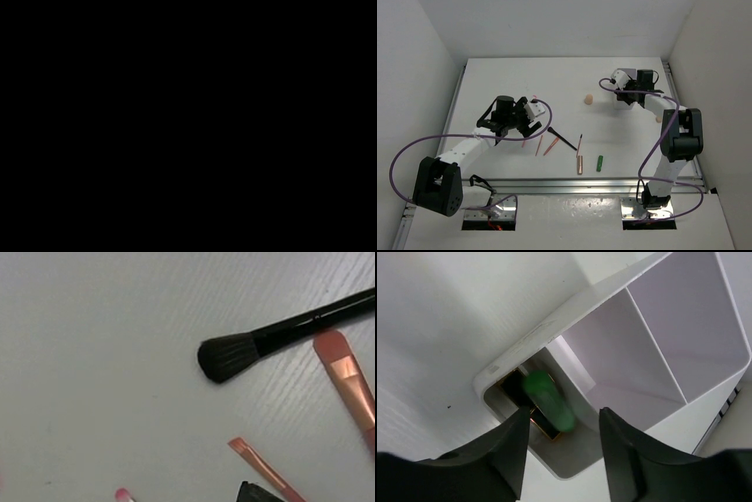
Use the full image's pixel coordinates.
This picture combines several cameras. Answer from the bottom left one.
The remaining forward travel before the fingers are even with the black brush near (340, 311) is 118 mm.
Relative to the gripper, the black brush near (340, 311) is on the right.
